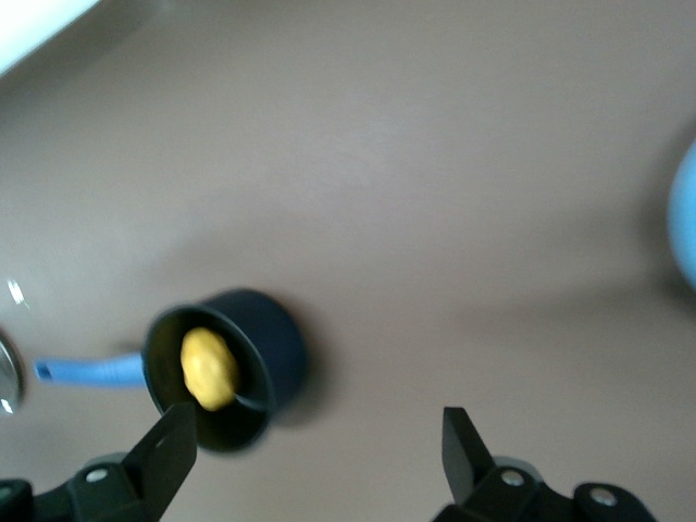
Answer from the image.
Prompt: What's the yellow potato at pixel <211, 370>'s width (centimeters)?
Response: Probably around 5.8 cm.

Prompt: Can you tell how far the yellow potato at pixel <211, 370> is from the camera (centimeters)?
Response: Roughly 46.0 cm from the viewpoint.

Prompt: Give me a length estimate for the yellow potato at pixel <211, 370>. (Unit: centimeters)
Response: 9.5 cm, roughly.

